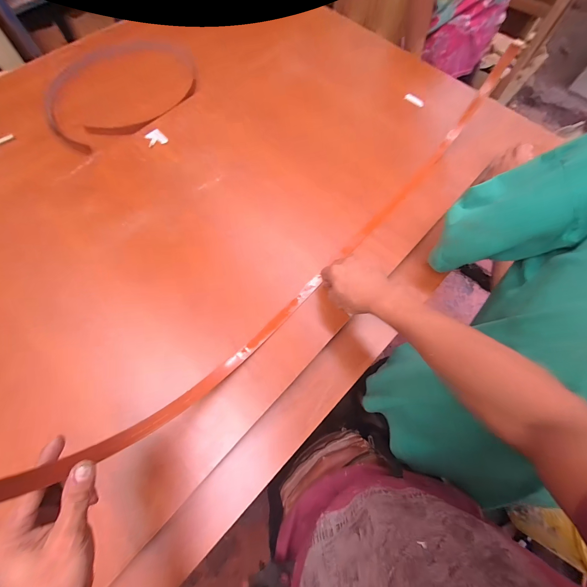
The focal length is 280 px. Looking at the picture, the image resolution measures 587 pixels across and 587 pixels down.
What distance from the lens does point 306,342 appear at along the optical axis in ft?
1.61

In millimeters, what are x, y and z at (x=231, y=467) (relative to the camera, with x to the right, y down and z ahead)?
(-99, 280, 450)

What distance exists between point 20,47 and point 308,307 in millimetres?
1854

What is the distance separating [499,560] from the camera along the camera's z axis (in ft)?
0.70

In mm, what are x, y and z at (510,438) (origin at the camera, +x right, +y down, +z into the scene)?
(225, 150, 290)

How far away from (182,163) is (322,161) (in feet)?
1.08

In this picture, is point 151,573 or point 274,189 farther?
point 274,189

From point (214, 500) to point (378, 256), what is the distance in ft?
1.63

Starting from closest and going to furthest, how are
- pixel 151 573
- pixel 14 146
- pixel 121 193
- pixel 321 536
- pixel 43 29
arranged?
pixel 321 536, pixel 151 573, pixel 121 193, pixel 14 146, pixel 43 29

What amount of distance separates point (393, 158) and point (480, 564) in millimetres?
713

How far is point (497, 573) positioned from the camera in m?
0.20

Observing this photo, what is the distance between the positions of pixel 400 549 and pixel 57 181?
33.42 inches

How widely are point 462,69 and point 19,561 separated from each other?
1.57 meters

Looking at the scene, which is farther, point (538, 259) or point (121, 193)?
point (121, 193)

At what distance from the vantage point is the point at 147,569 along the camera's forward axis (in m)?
0.39

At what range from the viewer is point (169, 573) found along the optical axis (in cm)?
39.8

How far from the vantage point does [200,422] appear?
439 millimetres

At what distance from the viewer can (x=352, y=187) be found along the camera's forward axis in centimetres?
64.8

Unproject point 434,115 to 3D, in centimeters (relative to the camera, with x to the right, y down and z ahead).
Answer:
(35.4, -44.6, 70.4)

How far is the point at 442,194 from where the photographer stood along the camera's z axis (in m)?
0.61

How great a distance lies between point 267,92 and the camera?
69.9 centimetres

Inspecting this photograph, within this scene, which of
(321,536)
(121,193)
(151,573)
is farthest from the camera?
(121,193)

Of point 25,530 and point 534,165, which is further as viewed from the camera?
point 534,165
